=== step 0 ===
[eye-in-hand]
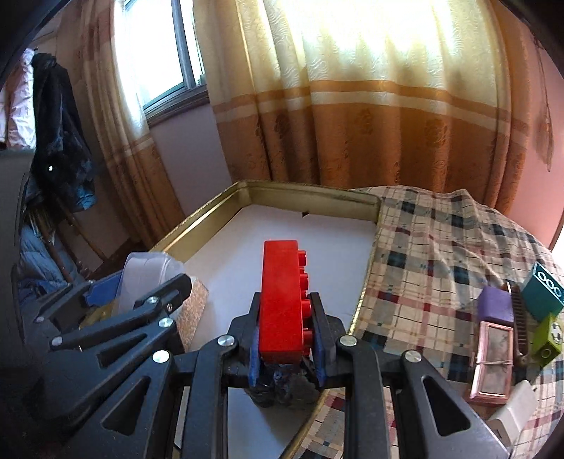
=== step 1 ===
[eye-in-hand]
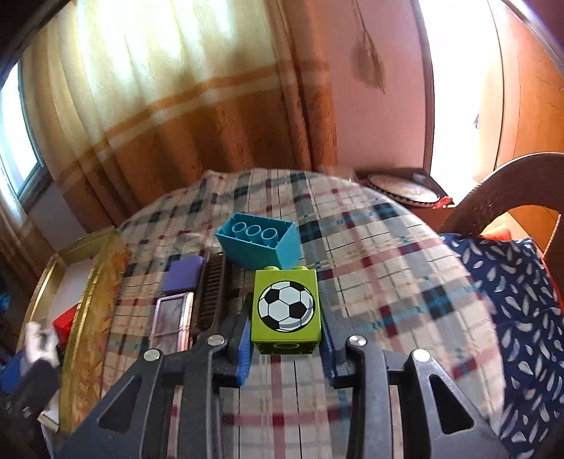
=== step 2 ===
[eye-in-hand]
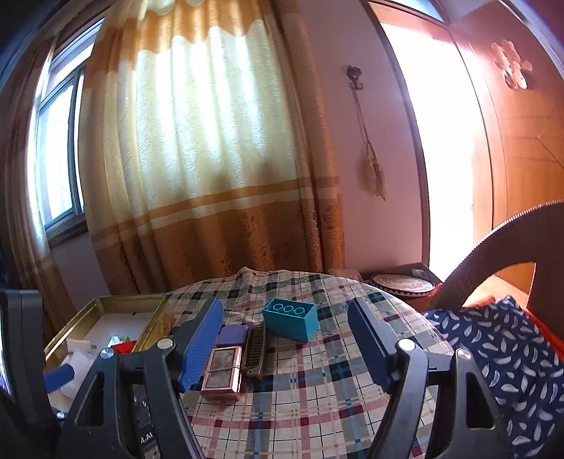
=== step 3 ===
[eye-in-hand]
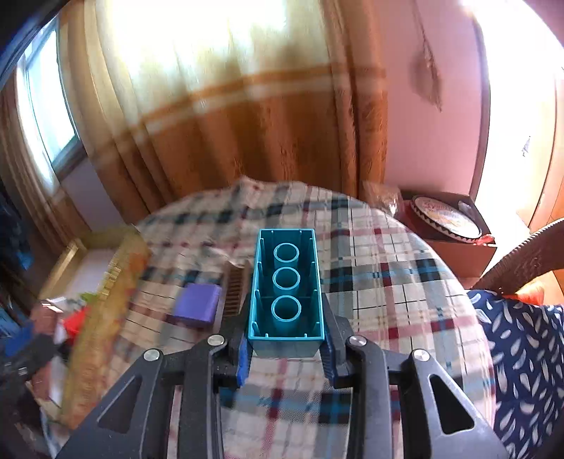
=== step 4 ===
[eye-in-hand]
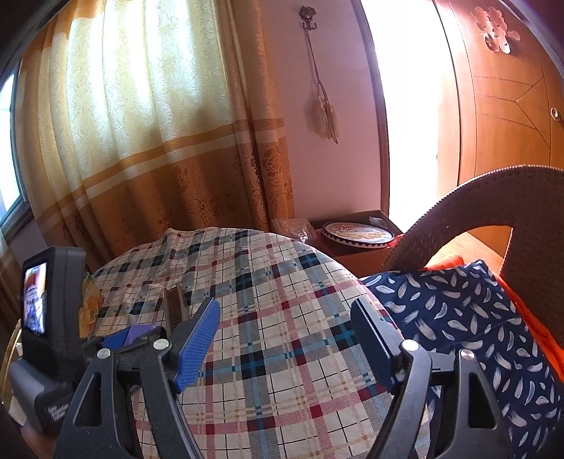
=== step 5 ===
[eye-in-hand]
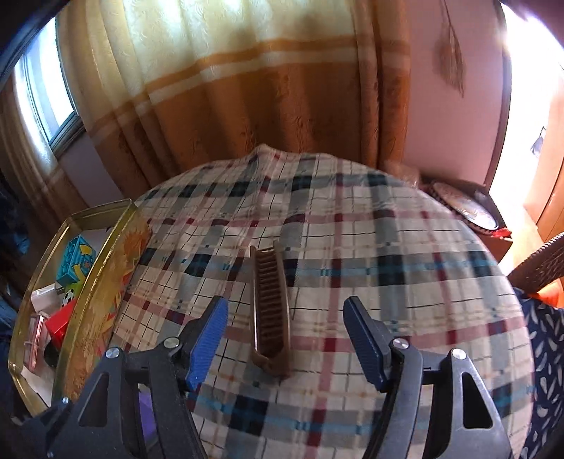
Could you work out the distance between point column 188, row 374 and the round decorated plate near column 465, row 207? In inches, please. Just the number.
27.3

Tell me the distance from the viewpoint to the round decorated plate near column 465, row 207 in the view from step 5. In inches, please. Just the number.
17.8

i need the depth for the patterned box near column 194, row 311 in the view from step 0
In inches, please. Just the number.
6.5

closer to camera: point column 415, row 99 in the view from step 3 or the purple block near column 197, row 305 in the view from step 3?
purple block near column 197, row 305 in the view from step 3

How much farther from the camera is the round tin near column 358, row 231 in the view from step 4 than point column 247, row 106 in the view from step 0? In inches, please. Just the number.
8.0

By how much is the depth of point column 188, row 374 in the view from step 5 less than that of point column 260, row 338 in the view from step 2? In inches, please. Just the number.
7.7

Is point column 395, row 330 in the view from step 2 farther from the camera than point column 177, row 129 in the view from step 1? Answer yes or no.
no

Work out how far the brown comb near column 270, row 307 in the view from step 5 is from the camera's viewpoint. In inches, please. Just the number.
5.3

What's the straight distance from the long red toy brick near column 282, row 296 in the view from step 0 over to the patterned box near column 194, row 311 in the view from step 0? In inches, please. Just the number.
4.0

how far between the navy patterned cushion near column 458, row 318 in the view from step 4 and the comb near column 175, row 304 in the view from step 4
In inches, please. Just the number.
14.2

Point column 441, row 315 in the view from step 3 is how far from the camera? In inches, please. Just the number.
5.1

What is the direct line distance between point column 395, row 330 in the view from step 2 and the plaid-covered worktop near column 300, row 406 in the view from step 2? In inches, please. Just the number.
5.5

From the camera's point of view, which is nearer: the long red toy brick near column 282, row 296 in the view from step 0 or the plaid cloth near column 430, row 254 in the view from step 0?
long red toy brick

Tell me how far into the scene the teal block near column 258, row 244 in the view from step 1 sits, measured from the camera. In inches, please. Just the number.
6.3

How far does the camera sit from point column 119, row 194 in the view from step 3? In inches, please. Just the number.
22.9

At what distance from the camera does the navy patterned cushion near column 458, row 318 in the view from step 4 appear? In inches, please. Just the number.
8.1

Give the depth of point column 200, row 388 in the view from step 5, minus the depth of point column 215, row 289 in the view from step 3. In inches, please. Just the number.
-2.9

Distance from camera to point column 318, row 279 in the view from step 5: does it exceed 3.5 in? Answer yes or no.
yes

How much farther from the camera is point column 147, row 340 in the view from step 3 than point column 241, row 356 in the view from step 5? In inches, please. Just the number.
1.9

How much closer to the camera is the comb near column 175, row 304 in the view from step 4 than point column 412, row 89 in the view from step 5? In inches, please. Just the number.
7.7

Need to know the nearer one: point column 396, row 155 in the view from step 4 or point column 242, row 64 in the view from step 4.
point column 242, row 64 in the view from step 4

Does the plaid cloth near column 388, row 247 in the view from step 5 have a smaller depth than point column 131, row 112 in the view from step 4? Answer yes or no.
yes

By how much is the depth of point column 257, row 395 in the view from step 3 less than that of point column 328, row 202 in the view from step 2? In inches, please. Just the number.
20.2

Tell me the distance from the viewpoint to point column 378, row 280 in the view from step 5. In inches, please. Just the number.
5.6

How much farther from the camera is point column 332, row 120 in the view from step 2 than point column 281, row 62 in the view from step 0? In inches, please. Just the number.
12.2

